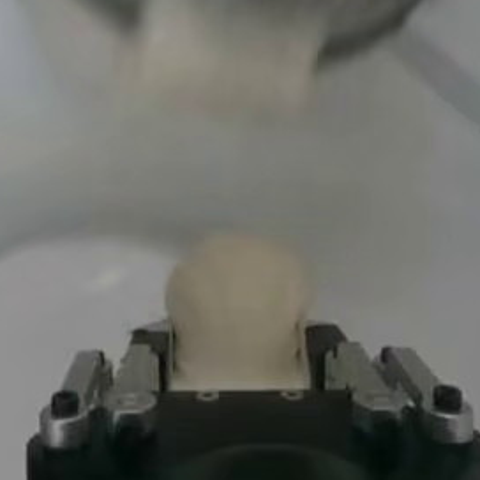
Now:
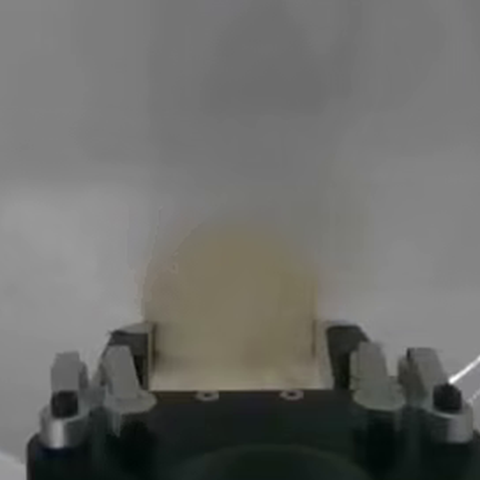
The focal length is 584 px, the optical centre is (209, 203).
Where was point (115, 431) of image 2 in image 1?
on the gripper
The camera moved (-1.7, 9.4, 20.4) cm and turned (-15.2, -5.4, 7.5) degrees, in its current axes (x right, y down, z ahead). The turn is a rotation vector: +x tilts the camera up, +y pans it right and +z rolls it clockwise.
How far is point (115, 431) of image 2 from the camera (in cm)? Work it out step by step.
In image 1: it moves with the camera, so can't triangulate
Estimated depth ≈ 14.9 cm
